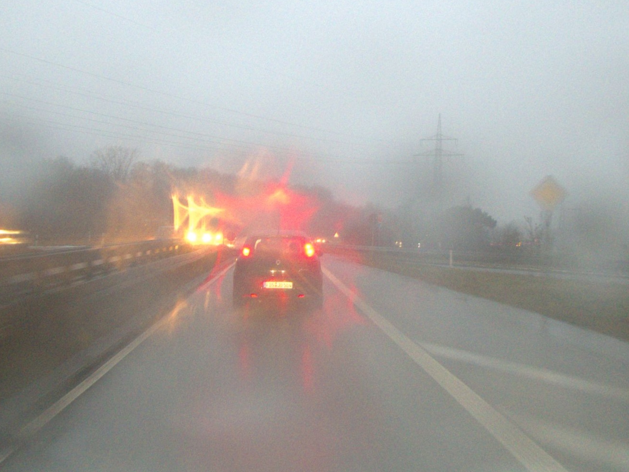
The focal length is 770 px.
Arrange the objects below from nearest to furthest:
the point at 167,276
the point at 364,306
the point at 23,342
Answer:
the point at 23,342, the point at 364,306, the point at 167,276

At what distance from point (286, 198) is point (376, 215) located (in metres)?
50.0

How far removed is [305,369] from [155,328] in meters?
2.67

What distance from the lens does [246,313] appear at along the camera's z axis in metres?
12.9

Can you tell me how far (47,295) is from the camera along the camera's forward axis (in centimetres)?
984

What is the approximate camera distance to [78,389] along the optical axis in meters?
7.15

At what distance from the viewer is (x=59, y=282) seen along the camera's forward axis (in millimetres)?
11361

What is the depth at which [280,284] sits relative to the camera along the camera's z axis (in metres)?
12.9

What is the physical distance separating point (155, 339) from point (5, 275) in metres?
2.44

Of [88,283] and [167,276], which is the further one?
[167,276]

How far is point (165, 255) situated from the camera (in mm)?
20790

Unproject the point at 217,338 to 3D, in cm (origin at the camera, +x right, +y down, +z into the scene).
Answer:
(-159, 160, 1259)

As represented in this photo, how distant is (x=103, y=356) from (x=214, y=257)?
4.08m

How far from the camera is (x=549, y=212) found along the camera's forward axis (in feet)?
57.7

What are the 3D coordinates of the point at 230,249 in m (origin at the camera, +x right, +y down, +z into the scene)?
(-1.39, 0.22, 12.82)

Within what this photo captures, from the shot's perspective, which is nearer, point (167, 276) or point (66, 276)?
point (66, 276)

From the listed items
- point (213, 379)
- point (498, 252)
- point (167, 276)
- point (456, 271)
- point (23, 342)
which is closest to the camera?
point (213, 379)

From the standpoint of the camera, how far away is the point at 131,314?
12.3m

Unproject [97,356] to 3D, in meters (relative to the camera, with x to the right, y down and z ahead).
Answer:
(-2.53, 1.34, 8.92)

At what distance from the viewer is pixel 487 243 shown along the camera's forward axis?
17.8 meters

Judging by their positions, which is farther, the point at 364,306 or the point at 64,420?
the point at 364,306

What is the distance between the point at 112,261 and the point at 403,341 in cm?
612

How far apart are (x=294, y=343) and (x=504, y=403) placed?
652cm
